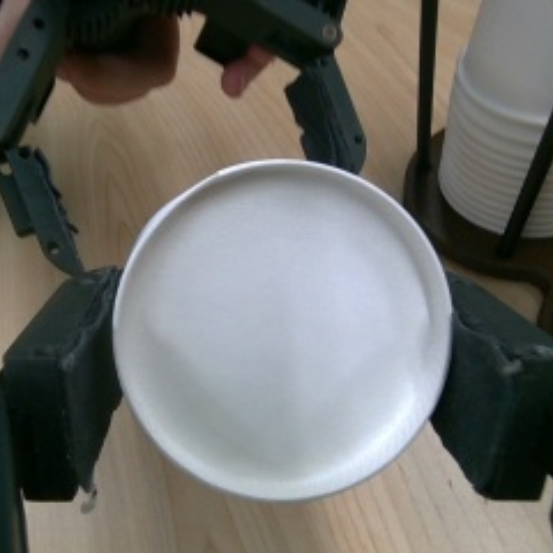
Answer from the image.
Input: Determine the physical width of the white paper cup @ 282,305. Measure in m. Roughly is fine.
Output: ~0.05 m
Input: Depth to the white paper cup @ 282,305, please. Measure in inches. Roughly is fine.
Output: ~3 in
